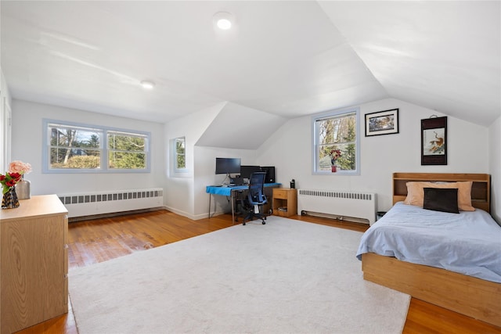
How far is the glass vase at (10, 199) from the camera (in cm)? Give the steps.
Edge pixels: (11, 187), (11, 208)
Physical size ≈ 20.2 cm
Apparent size = 208 - 187 = 21 px
Focal length ≈ 210 px
Depth = focal length * physical size / apparent size = 210 * 20.2 / 21 = 202.0 cm
